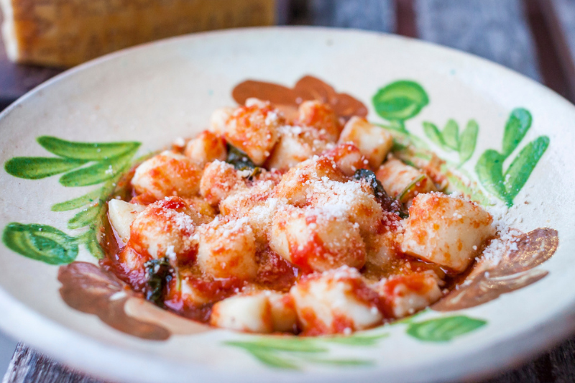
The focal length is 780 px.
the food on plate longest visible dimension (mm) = 149
